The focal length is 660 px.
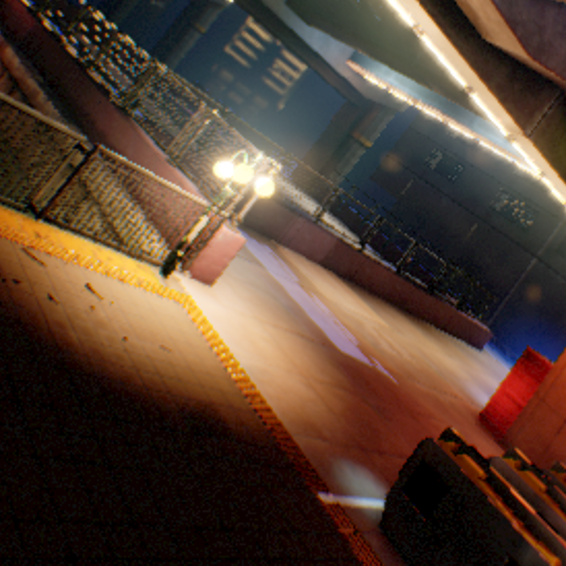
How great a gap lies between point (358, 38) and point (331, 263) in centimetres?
1289

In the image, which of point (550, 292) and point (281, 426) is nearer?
point (281, 426)

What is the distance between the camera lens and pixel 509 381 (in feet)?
50.5

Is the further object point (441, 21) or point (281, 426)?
point (441, 21)

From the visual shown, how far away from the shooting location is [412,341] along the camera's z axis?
744 inches

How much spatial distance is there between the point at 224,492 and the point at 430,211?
44826mm

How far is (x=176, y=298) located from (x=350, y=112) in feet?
111

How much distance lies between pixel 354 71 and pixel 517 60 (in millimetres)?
24268

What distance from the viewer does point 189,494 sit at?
6.00m

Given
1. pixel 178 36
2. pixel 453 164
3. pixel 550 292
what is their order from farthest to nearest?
pixel 178 36
pixel 453 164
pixel 550 292

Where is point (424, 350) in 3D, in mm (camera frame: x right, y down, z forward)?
(4096, 1850, 19027)

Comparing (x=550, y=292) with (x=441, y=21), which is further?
(x=550, y=292)

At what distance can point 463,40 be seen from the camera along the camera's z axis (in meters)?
12.8

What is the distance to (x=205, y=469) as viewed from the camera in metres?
6.47

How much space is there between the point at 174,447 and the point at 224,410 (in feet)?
4.23

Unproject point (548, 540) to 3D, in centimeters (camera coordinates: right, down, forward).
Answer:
(260, 246, 655)

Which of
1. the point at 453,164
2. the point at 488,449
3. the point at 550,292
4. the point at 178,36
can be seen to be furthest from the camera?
the point at 178,36

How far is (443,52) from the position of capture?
544 inches

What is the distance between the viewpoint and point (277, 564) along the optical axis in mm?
5908

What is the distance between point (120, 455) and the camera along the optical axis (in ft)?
19.4

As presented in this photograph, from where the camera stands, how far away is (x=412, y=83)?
32516mm

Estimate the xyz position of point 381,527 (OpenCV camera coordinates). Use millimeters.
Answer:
(1127, 2549, 7604)

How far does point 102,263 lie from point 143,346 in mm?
1786
